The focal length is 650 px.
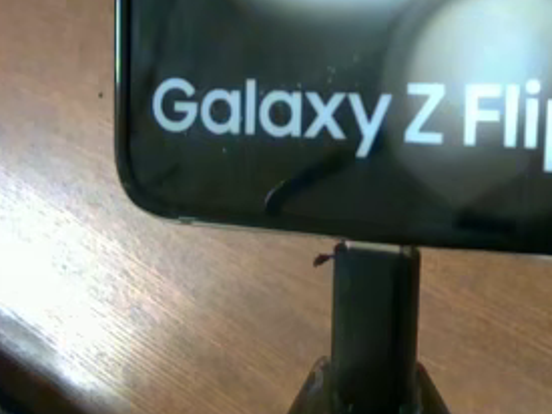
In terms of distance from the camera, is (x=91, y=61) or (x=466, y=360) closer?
(x=466, y=360)

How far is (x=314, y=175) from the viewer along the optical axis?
0.245ft

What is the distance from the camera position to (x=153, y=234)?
0.361 m

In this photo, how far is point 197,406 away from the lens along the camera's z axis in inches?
13.42

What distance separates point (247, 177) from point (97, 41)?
13.33 inches

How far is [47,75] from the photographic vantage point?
1.311 feet

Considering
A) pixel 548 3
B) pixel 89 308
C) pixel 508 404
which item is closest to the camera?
pixel 548 3

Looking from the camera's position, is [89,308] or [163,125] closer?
[163,125]

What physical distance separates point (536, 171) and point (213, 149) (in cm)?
3.7

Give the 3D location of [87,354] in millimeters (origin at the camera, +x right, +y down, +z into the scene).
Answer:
(-96, 76, 370)

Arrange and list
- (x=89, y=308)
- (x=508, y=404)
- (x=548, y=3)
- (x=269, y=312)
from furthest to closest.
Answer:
(x=89, y=308)
(x=269, y=312)
(x=508, y=404)
(x=548, y=3)

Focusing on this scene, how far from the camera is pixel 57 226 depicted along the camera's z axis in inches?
15.16

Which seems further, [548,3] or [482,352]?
[482,352]

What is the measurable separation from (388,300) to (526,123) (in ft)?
0.089

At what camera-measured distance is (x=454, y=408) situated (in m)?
0.291

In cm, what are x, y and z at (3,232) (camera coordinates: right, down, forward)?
(-15.2, 1.3, 40.0)

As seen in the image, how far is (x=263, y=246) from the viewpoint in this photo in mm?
335

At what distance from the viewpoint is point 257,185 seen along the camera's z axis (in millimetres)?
77

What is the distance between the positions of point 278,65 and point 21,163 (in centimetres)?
35.6

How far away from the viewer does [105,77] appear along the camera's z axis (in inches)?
15.09

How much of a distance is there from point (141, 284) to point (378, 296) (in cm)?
29.4

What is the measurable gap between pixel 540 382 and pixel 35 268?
27.4cm

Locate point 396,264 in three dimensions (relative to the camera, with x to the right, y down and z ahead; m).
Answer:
(0.015, 0.007, 0.078)
